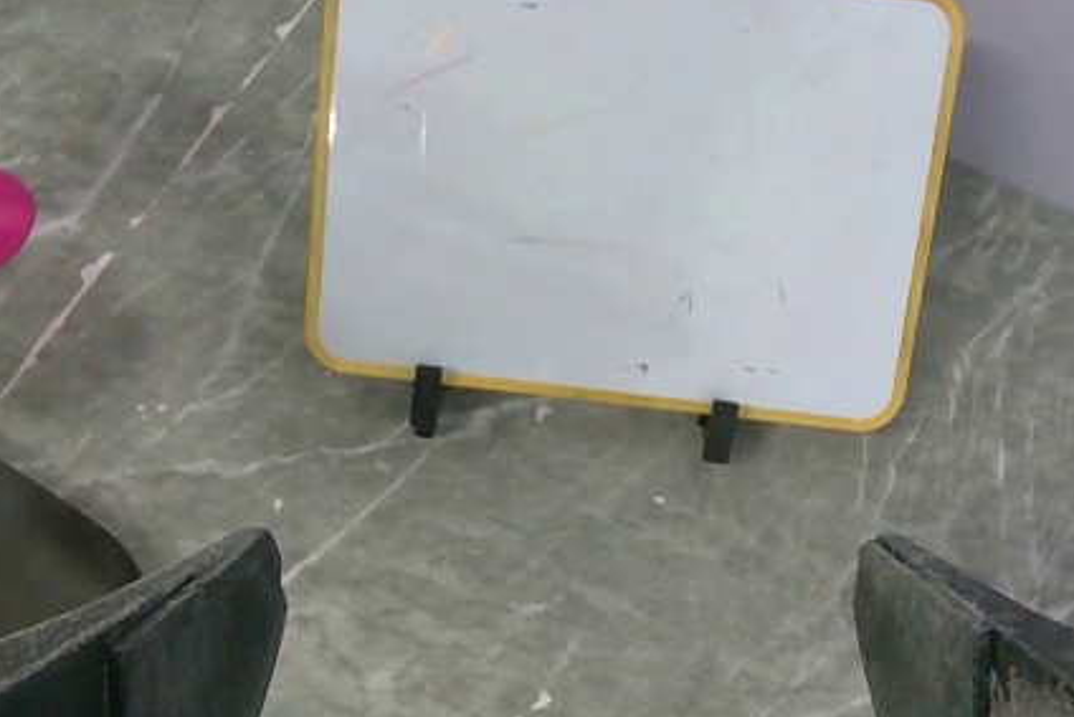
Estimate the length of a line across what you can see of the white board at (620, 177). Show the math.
True size ~ 29.6 cm
Opposite edges: (320, 143), (932, 213)
Size in pixels = sqrt((932 - 320)**2 + (213 - 143)**2) = 616 px
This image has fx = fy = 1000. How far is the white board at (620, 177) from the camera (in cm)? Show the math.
Depth = focal length * true size / size in pixels = 1000 * 29.6 / 616 = 48.1 cm
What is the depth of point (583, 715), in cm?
46.4
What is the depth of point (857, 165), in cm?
47.5
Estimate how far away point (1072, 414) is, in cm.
53.3
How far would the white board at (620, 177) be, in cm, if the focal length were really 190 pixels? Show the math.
Depth = focal length * true size / size in pixels = 190 * 29.6 / 616 = 9.1 cm
